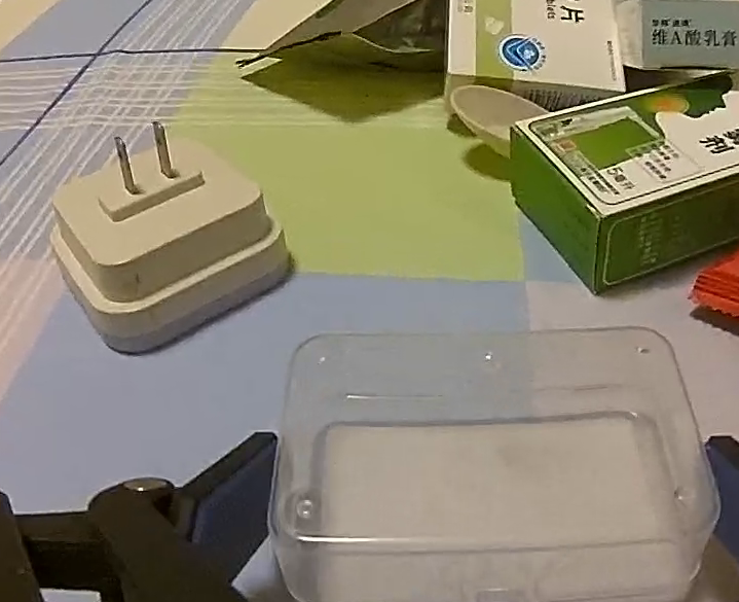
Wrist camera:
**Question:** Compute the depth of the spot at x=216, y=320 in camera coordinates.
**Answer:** ~22.2 cm.

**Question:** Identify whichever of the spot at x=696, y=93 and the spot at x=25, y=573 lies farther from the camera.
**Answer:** The spot at x=696, y=93.

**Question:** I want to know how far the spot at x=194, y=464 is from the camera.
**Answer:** ~18.3 cm.

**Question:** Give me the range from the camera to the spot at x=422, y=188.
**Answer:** ~26.7 cm.

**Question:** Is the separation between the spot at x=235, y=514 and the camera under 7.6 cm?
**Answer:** No.

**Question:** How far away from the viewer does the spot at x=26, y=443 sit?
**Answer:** ~18.9 cm.

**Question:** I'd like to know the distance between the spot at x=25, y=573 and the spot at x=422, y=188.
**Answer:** ~21.1 cm.

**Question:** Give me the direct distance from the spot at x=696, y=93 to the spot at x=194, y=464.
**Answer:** ~19.9 cm.

